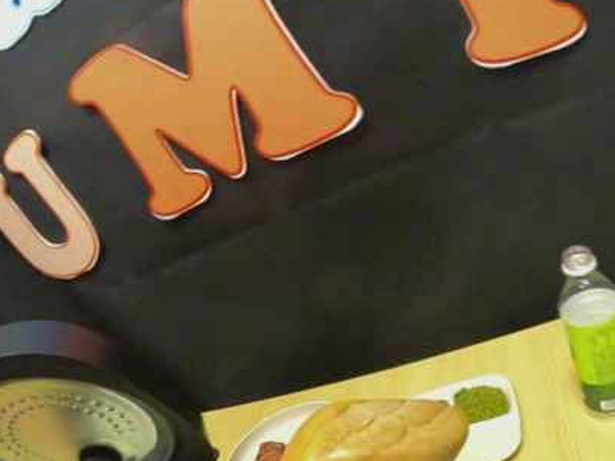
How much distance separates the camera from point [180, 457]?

Approximately 36.4cm

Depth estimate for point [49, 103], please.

Approximately 69.8cm

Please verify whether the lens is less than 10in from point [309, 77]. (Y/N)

N

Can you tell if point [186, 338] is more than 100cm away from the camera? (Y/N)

N

